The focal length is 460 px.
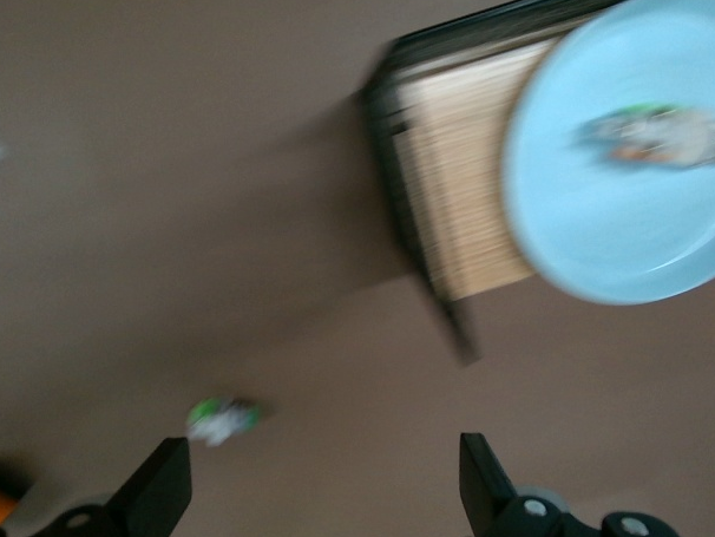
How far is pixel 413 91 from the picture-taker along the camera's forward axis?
0.851 ft

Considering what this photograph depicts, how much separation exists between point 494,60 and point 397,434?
0.420 metres

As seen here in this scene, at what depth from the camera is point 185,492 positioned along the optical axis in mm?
146

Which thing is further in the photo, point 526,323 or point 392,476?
point 392,476

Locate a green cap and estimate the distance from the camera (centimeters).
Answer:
[202, 411], 48.8 centimeters

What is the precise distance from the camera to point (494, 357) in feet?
1.671

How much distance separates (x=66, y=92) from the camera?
411 millimetres

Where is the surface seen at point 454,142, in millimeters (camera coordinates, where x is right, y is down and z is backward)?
(57, -74, -270)

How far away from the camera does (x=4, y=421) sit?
1.674 feet

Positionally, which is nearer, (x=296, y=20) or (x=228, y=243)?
(x=296, y=20)

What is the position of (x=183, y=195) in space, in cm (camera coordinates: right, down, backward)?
(-16.9, -7.1, -44.3)

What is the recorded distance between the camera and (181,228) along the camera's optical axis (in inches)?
17.83

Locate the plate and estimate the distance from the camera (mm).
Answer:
(612,221), 296 mm

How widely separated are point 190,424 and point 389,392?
232mm

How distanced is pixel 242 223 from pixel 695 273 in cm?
37.7

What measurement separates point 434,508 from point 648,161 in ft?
1.562

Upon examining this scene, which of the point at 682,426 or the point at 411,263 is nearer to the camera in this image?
the point at 411,263

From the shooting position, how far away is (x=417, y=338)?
19.63 inches

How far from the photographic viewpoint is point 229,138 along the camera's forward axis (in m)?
0.429
